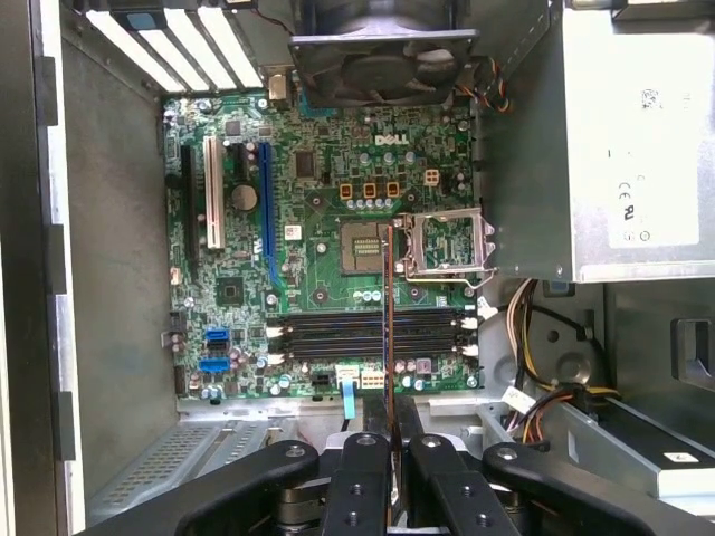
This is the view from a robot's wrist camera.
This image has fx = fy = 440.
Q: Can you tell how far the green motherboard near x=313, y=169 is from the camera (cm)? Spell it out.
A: Thirty-five centimetres.
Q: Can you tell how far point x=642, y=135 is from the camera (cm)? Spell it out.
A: Twenty-one centimetres.
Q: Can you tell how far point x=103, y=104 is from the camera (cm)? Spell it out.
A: Twenty-eight centimetres.
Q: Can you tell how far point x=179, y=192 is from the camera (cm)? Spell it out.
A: Thirty-five centimetres.
